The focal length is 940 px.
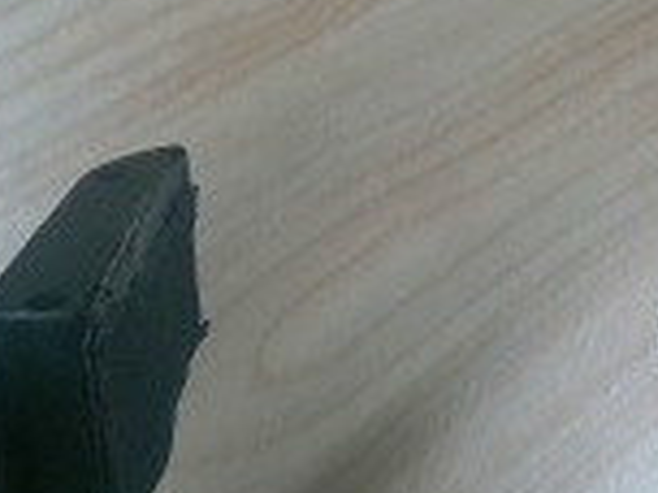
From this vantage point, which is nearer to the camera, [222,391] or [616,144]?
[222,391]

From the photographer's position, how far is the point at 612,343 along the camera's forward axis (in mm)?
159

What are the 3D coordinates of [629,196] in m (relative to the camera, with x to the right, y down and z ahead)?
(0.055, -0.009, 0.169)

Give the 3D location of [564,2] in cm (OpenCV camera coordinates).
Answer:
(4.6, -4.8, 18.2)

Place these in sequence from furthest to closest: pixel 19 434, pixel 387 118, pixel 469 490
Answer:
pixel 387 118
pixel 469 490
pixel 19 434

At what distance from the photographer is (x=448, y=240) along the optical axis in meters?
0.163

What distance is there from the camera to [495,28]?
0.179m

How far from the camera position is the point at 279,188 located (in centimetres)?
16.5

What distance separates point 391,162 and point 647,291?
0.166 feet

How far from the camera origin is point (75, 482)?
0.081 meters

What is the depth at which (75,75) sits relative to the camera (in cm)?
16.9

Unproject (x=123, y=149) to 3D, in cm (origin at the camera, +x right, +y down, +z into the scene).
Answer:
(-3.5, -1.7, 16.5)

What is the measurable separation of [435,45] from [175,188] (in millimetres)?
88

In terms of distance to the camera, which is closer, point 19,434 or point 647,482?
point 19,434

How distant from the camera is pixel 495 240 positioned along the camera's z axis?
164 millimetres

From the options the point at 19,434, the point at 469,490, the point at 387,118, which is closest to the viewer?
the point at 19,434

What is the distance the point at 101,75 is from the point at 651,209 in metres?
0.102

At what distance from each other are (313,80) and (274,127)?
1.2 centimetres

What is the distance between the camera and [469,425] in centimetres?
15.3

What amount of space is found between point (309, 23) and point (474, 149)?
39mm

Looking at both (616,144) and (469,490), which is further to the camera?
(616,144)

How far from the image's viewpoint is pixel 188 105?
0.169 meters

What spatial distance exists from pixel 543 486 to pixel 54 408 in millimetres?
95
